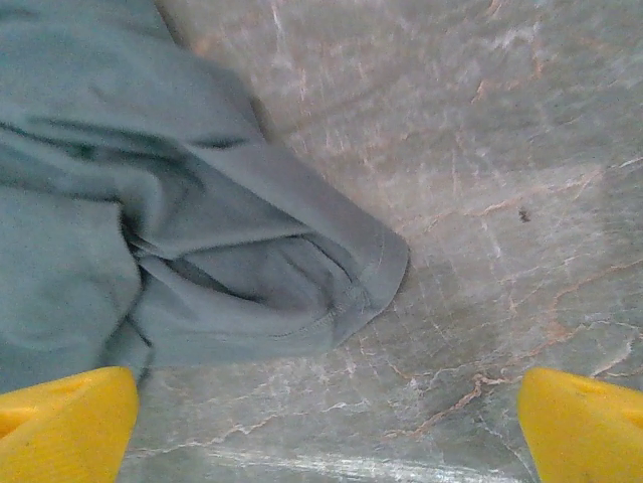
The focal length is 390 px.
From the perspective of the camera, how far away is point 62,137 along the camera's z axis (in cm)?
21.2

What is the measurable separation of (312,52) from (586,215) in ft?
0.610

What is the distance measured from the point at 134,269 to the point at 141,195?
0.043 meters

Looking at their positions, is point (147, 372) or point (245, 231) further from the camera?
point (147, 372)

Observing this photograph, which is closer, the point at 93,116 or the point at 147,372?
the point at 93,116

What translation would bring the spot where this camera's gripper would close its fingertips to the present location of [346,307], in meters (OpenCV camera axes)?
(0.011, 0.005, 0.134)

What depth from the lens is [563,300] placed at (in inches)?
7.87

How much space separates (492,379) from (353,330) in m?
0.078

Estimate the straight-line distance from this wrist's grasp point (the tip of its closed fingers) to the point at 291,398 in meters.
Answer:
0.150

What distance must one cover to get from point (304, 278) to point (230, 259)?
0.048m

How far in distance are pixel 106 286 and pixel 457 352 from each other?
0.656 ft

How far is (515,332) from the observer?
8.03 inches

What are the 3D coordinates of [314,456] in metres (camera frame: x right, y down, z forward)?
(-0.006, 0.125, 0.223)

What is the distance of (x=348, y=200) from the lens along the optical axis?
0.232 metres

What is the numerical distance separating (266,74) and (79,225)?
0.478 feet

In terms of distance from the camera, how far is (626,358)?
190 mm

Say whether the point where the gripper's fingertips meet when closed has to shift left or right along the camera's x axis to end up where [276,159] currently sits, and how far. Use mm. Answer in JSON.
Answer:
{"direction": "left", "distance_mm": 28}

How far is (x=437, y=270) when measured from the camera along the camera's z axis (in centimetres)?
21.7

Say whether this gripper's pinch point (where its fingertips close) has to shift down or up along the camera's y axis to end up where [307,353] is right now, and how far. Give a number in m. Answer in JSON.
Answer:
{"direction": "down", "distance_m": 0.032}

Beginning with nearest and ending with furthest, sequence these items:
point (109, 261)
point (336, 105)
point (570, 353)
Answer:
point (570, 353) → point (109, 261) → point (336, 105)

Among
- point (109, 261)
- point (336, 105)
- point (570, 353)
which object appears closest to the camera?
point (570, 353)

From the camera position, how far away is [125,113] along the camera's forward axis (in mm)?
212

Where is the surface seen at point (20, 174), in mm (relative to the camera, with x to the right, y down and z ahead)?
(-166, -35, 212)

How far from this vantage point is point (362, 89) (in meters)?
0.240

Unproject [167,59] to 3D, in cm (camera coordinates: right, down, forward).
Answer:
(-9.0, -10.2, 22.2)

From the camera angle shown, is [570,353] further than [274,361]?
No

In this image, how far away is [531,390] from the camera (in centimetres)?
8.7
